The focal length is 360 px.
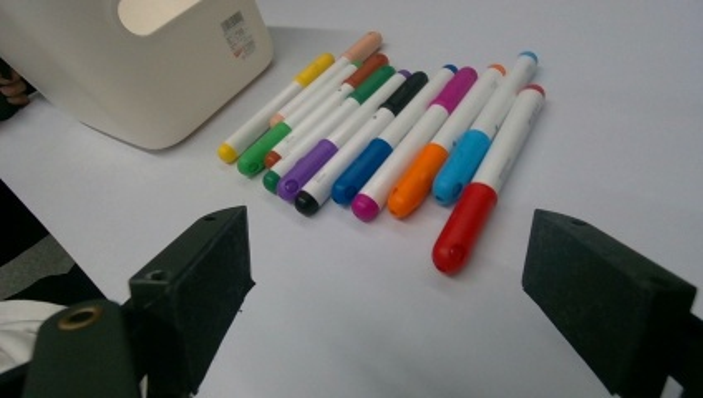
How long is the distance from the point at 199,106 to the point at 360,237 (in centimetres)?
20.8

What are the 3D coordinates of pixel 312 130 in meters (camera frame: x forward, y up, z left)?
(0.256, 0.049, 0.027)

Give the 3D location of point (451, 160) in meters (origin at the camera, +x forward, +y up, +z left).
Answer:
(0.198, 0.021, -0.055)

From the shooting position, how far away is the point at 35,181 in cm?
35.5

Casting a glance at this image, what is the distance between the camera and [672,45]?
0.228 metres

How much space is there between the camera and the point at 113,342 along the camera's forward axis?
0.052 metres

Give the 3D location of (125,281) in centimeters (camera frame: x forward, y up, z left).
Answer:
(22.8, -5.2, 14.4)

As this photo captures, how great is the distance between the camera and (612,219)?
165 millimetres

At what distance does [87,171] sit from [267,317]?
0.899 ft

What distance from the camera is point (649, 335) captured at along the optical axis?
64 millimetres

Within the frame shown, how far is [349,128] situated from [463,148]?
0.081 m

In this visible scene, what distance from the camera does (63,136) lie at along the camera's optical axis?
1.349 ft

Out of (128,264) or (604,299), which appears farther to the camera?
(128,264)

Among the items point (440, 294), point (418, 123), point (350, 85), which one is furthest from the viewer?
point (350, 85)

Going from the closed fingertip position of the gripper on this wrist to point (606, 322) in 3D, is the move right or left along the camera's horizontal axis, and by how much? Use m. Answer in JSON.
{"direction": "right", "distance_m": 0.043}

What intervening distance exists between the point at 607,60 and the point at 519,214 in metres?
0.141

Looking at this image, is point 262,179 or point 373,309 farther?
point 262,179

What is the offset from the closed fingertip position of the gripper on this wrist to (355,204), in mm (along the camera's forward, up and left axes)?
(88, 3, 6)

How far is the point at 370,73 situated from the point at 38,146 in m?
0.397

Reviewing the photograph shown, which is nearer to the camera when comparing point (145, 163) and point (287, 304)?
point (287, 304)

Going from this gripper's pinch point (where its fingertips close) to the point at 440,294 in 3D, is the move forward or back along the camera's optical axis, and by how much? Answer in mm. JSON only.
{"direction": "forward", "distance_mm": 52}

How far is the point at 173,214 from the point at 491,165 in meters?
0.215

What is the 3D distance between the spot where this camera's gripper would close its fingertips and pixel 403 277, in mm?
72

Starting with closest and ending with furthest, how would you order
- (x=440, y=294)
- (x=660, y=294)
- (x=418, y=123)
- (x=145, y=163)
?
(x=660, y=294)
(x=440, y=294)
(x=418, y=123)
(x=145, y=163)

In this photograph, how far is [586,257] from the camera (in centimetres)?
7.7

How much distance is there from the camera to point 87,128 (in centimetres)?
41.1

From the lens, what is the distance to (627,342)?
6.7cm
